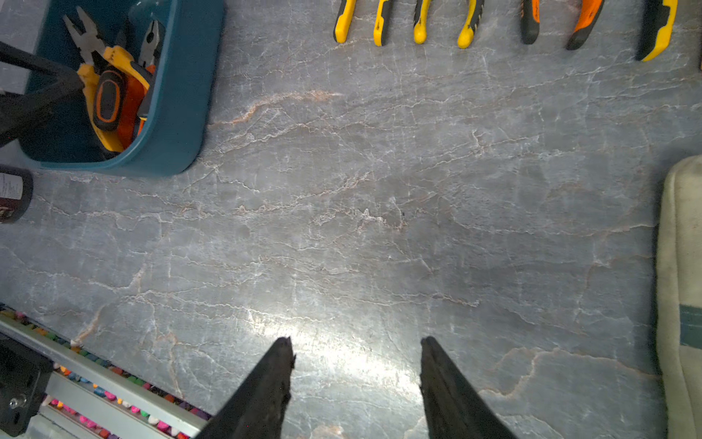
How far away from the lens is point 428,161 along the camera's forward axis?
21.7 cm

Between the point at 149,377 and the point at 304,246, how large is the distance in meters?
0.20

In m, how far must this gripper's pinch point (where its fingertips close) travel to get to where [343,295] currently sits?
0.12

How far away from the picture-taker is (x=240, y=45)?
27.9cm

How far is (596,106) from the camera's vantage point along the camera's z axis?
0.20 meters

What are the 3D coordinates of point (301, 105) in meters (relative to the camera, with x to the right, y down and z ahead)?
(-0.052, -0.103, 0.251)

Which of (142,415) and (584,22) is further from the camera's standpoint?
(142,415)

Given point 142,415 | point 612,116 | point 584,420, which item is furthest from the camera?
point 142,415

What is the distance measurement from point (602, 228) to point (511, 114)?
0.11 m

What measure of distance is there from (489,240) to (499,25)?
0.18 m

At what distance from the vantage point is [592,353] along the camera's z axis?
17.3 cm

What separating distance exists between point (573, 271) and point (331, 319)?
191 millimetres

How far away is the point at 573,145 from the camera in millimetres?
196

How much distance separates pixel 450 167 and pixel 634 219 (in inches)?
5.26

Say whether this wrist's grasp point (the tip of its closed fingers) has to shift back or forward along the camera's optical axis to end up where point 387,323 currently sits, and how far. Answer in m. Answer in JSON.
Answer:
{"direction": "forward", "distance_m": 0.108}

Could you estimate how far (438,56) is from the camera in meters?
0.23

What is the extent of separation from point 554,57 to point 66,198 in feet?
1.76

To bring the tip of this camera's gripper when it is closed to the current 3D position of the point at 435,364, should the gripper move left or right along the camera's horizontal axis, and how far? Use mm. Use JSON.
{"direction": "right", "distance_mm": 26}

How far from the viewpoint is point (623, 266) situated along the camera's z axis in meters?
0.18

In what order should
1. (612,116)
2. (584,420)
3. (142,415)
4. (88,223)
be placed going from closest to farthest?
(584,420)
(612,116)
(142,415)
(88,223)

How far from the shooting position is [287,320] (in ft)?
0.72

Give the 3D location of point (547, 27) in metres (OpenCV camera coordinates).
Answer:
(0.171, -0.152, 0.214)

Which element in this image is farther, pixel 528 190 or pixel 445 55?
pixel 445 55

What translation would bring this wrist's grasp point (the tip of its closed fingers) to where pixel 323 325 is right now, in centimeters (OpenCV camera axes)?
(-2.6, 4.0, 11.8)

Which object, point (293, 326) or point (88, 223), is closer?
point (293, 326)

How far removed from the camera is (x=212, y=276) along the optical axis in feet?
0.79

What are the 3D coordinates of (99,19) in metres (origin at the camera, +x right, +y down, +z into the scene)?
(-0.281, -0.200, 0.272)
